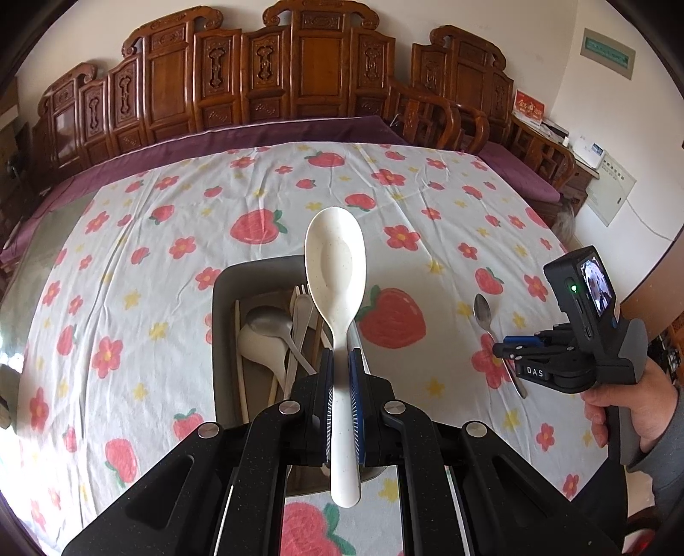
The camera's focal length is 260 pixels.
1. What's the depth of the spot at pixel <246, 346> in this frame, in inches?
9.1 inches
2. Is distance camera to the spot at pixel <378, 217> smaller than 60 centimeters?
yep
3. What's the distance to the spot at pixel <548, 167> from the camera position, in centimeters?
95.4 centimeters
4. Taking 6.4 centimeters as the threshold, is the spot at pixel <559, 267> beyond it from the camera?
yep
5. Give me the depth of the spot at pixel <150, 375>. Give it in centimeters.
21.5 centimeters
